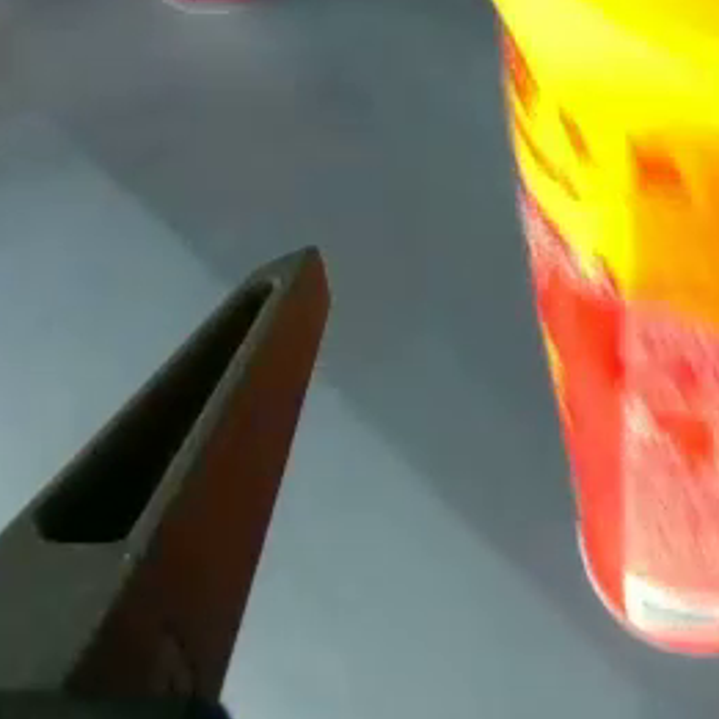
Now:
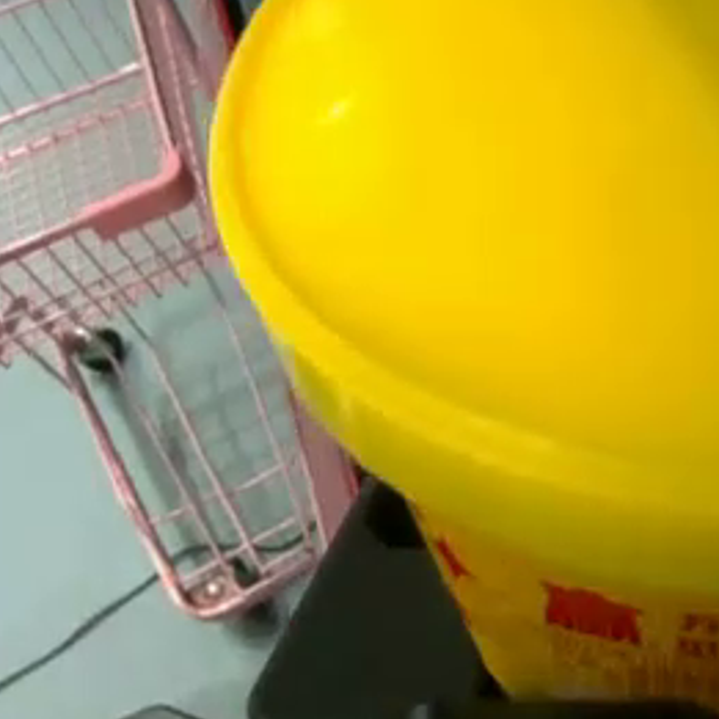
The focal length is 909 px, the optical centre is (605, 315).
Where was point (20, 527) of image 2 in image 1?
out of view
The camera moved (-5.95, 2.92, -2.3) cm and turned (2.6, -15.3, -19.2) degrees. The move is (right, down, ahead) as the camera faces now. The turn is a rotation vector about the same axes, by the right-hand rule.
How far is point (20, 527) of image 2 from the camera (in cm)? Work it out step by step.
Match in image 1: out of view, so can't triangulate
Depth by eye: about 140.8 cm
